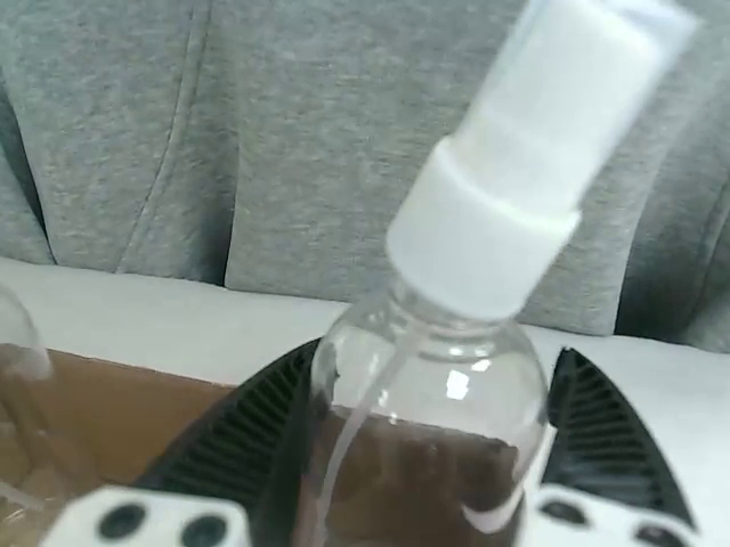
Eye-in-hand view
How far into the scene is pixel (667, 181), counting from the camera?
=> 21.7 cm.
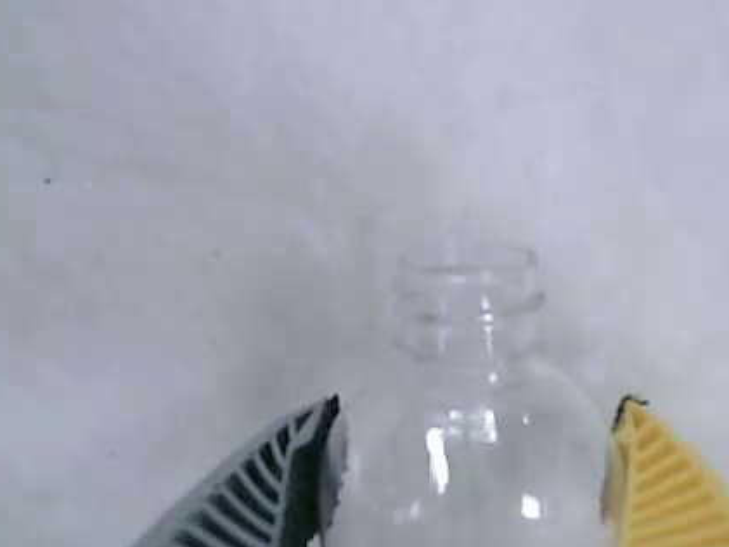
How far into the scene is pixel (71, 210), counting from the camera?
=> 13.5 cm.
